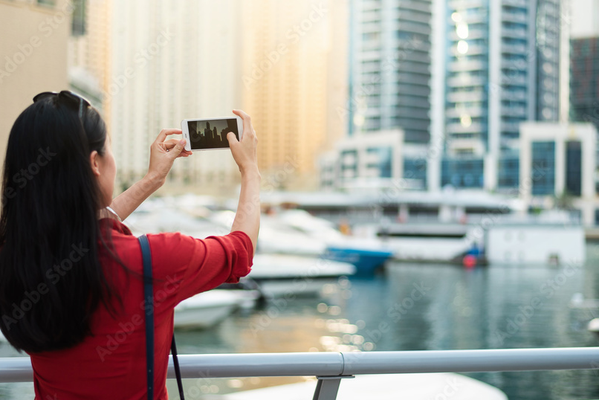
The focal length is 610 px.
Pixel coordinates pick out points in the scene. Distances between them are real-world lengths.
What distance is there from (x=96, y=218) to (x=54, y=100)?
0.58 ft

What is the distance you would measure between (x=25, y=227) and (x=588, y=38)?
247 feet

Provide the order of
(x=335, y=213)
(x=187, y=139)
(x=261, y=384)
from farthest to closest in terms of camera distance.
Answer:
1. (x=335, y=213)
2. (x=261, y=384)
3. (x=187, y=139)

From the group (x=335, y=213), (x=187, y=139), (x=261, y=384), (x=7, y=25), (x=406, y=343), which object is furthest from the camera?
(x=335, y=213)

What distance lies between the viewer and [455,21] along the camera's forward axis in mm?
62185

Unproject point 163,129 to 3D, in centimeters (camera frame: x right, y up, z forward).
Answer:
(-25, 13, 114)

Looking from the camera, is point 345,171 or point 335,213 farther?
point 345,171

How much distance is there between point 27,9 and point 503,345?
34.4ft

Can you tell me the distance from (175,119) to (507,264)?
40.2 m

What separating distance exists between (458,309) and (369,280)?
6180 mm

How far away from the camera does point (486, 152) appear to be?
59005 mm

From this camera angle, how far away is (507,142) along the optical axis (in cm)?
5918

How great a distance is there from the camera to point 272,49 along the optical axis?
76.5 metres

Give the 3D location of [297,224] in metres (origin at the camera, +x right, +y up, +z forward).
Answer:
(-0.07, -1.07, 26.30)

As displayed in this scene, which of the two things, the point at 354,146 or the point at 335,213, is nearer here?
the point at 335,213

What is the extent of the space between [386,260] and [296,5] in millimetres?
61183

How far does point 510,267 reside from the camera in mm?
29604

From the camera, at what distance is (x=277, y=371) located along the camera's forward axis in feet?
4.00

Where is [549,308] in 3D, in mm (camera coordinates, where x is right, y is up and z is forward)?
(7009, -3053, 16900)

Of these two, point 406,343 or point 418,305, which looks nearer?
point 406,343

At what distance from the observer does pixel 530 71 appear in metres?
61.6

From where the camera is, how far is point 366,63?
7019cm

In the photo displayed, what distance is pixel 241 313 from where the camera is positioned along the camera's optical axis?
49.2ft
